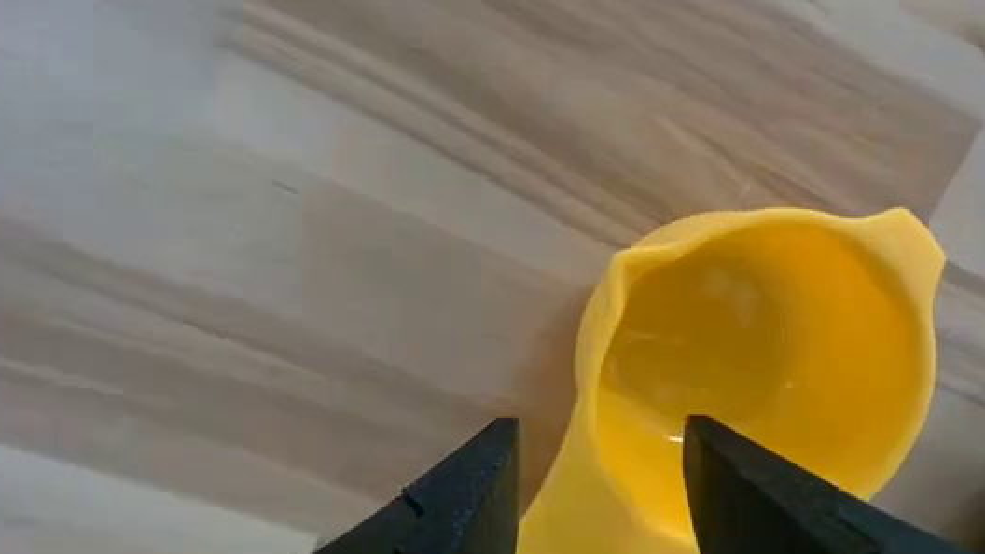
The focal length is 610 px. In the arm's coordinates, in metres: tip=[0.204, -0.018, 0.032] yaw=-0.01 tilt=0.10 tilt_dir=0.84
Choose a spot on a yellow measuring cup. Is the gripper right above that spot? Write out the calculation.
Yellow measuring cup: at (765, 375)
Spot straight below the gripper: (609, 430)
Error right in the image ≈ 0.046 m
Error up in the image ≈ -0.005 m (measured in the arm's xy plane; from this camera angle, the point appears above the landing spot)
Image right, in the arm's axes = (cos(yaw), sin(yaw)) = (cos(-0.01), sin(-0.01)) = (1.000, -0.010)
Image up, in the arm's axes = (-sin(yaw), cos(yaw)) = (0.010, 1.000)
Move = error right * image right + error up * image up = 0.046 * (1.000, -0.010) + (-0.005) * (0.010, 1.000) = (0.046, -0.005) m
Target = tip + move = (0.204, -0.018) + (0.046, -0.005) = (0.250, -0.023) m
Distance to move = sqrt(0.046^2 + (-0.005)^2) = 0.046 m
Lined up (within 0.02 m)? 0.046 >= 0.02, so no
